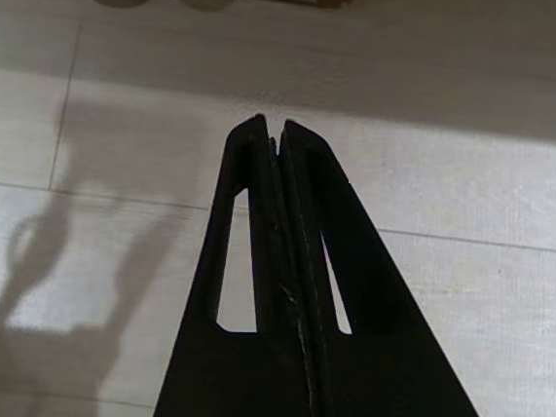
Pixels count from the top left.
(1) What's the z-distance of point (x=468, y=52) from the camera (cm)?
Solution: approximately 73.4 cm
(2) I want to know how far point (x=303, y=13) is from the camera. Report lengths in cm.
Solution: approximately 71.2 cm
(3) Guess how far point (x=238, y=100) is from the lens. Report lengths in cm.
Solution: approximately 68.3 cm
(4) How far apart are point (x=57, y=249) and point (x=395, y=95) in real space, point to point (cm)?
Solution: approximately 40.4 cm
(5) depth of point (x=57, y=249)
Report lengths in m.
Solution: approximately 0.626 m
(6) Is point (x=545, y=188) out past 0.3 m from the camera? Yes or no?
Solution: yes
